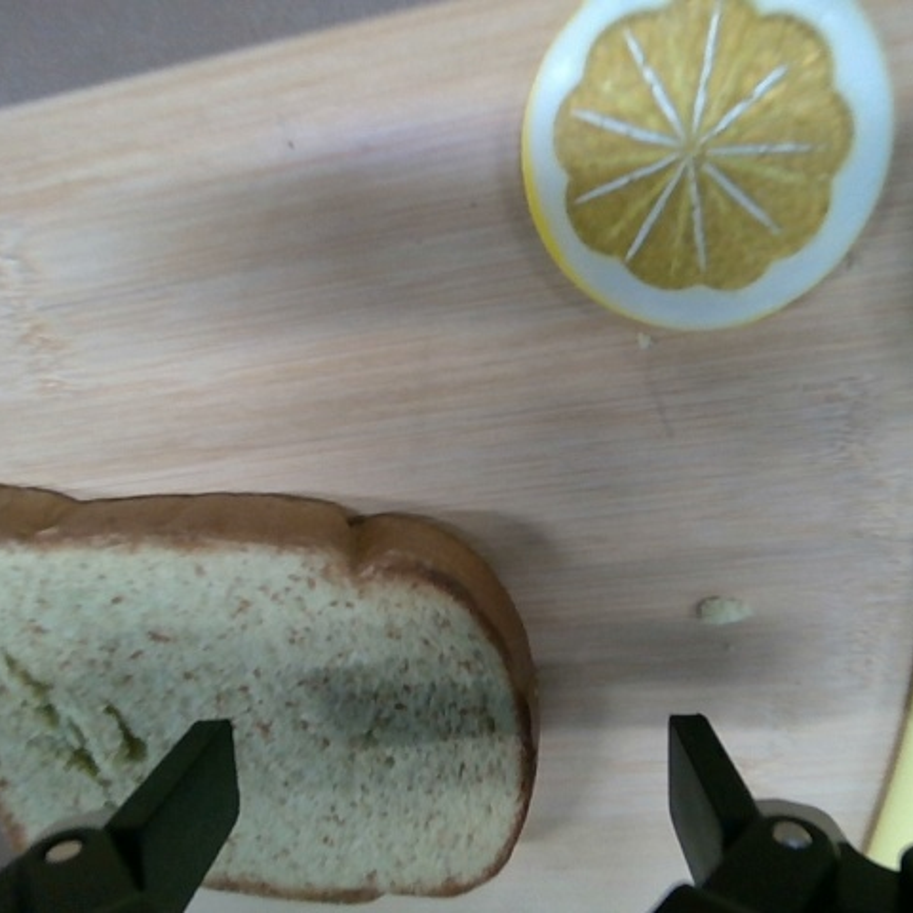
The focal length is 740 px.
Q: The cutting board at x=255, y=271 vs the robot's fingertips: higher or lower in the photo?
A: higher
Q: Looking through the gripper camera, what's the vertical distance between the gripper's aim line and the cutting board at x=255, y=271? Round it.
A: up by 10 cm
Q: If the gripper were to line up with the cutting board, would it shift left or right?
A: left
